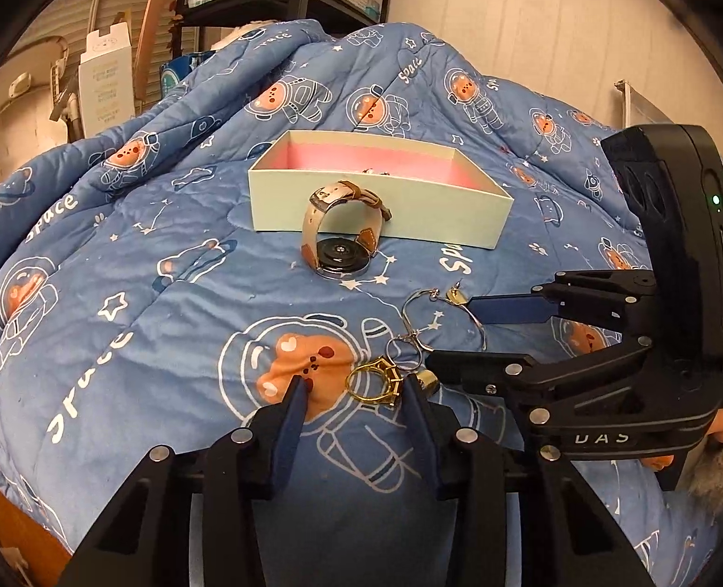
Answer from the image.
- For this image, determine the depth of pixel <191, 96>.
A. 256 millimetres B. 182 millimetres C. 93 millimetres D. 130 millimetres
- A. 256 millimetres
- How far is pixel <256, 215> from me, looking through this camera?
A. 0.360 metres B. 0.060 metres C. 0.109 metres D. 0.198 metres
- D. 0.198 metres
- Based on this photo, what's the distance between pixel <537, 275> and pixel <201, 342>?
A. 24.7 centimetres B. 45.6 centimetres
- A. 24.7 centimetres
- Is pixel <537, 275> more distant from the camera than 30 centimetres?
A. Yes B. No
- B. No
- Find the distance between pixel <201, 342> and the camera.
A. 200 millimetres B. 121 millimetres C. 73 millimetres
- B. 121 millimetres
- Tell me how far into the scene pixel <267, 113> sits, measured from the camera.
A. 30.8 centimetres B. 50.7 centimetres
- A. 30.8 centimetres
